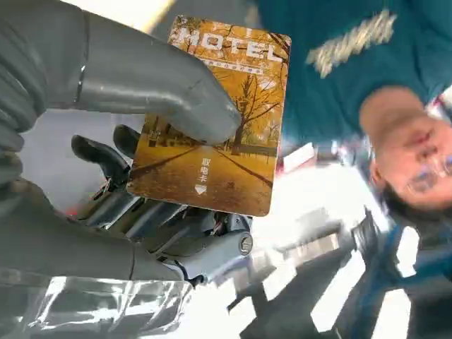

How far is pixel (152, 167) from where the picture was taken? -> approx. 12.1 centimeters
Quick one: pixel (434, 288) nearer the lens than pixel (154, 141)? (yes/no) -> no
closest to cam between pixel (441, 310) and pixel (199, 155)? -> pixel (199, 155)
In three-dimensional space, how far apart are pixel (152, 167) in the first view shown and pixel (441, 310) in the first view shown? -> approx. 363.6 centimeters
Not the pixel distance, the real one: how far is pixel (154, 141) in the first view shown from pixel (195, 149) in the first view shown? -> approx. 1.7 centimeters
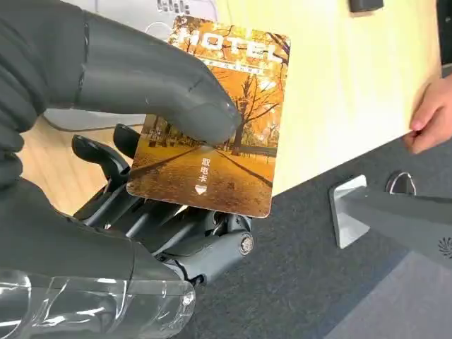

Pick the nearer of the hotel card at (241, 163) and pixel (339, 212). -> the hotel card at (241, 163)
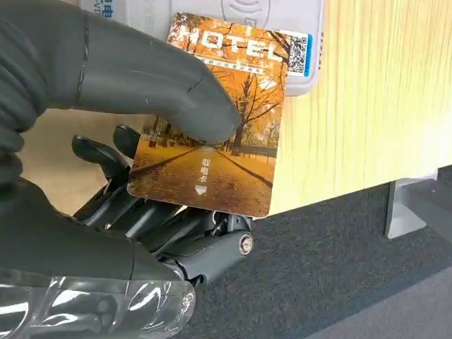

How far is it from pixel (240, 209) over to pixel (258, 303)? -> approx. 130.5 centimeters
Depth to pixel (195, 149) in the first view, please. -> approx. 12.2 centimeters
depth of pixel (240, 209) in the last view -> approx. 12.1 centimeters
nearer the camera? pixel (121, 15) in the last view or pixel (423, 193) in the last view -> pixel (121, 15) in the last view
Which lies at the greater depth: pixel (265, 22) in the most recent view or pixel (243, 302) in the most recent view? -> pixel (243, 302) in the most recent view
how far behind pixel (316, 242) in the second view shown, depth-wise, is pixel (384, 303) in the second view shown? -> approx. 37.5 centimeters
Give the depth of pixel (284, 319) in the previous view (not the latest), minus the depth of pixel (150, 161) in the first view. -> 128.3 centimeters
